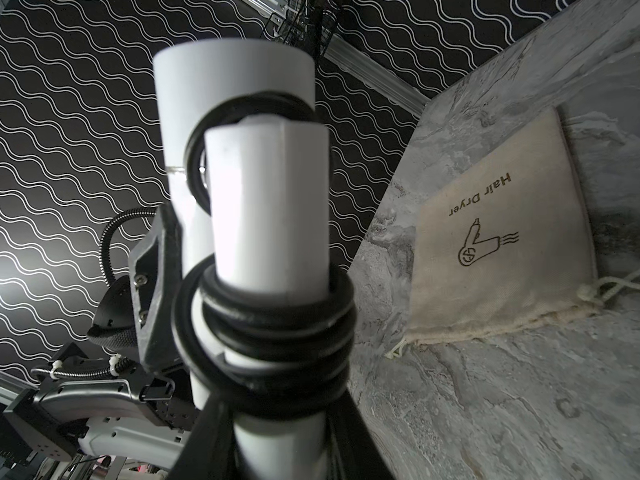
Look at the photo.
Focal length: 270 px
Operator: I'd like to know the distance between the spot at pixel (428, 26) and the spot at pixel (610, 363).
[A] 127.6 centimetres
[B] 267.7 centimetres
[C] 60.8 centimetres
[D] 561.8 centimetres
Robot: [C]
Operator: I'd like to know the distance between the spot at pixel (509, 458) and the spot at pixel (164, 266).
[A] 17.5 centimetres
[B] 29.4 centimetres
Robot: [B]
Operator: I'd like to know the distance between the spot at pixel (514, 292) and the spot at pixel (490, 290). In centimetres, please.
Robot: 2.5 centimetres
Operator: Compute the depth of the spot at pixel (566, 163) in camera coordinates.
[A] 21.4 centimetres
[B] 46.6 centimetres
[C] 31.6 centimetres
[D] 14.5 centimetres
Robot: [C]
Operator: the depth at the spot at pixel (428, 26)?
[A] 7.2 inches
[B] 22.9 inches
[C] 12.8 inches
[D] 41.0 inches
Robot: [B]
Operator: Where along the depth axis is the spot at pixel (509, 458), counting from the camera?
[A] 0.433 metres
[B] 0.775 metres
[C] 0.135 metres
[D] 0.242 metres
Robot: [D]
